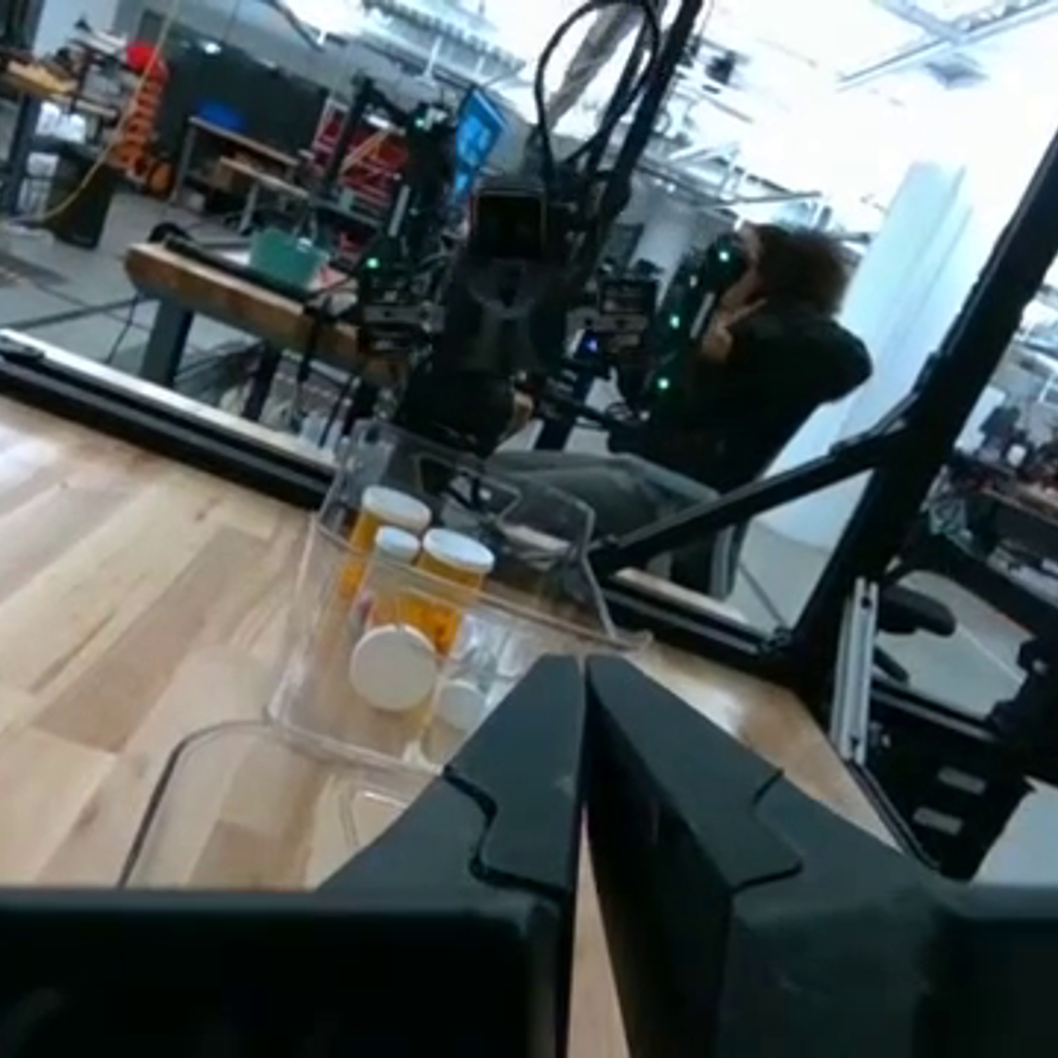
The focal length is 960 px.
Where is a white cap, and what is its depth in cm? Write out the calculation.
Location: (395, 656)
Opposite edges: (351, 667), (436, 667)
Span in pixels = 436 - 351 = 85 px
Real span ≈ 4.5 cm
Depth = focal length · real span / span in pixels = 960 · 4.5 / 85 = 50.8 cm
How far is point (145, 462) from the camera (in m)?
0.719
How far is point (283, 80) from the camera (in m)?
4.708
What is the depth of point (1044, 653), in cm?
85.7
